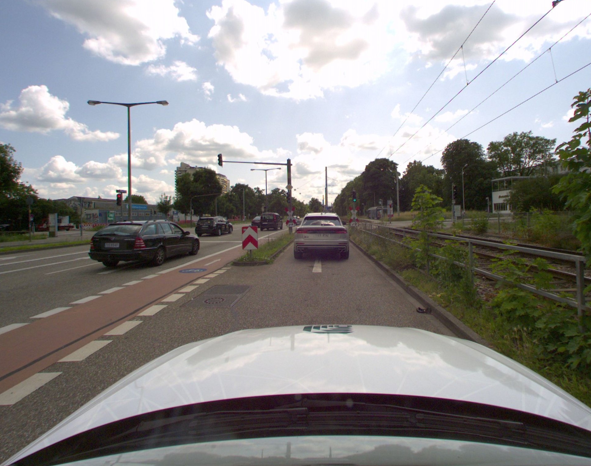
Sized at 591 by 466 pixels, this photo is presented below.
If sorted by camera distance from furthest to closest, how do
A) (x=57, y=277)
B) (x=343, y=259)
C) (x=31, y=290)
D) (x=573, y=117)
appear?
1. (x=343, y=259)
2. (x=57, y=277)
3. (x=31, y=290)
4. (x=573, y=117)

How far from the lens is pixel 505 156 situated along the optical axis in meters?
63.3

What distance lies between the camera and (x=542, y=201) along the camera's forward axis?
67.5 ft

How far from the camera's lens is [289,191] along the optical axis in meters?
24.4

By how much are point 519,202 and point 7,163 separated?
134ft

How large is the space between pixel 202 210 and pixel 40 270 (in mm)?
53199

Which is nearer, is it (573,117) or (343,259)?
(573,117)

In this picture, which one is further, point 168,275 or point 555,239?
point 555,239

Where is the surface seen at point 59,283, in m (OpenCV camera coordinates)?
(-5.35, 1.11, 7.52)

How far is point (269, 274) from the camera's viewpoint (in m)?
7.92

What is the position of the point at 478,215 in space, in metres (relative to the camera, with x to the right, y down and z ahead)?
(11.85, -1.10, 18.25)

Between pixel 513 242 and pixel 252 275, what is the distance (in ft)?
19.2

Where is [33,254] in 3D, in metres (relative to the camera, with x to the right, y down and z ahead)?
(-11.05, 0.84, 13.99)

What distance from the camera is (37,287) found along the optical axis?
723cm

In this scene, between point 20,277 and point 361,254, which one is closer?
point 20,277

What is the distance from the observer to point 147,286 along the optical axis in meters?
6.87

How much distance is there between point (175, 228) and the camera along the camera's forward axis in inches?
445

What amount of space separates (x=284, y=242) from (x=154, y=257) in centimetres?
669

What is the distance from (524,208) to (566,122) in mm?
25227

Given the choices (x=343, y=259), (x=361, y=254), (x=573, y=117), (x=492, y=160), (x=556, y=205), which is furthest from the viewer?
(x=492, y=160)

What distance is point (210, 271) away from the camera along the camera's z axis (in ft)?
28.3

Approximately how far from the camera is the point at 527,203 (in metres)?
20.8

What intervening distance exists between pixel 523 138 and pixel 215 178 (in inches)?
2815
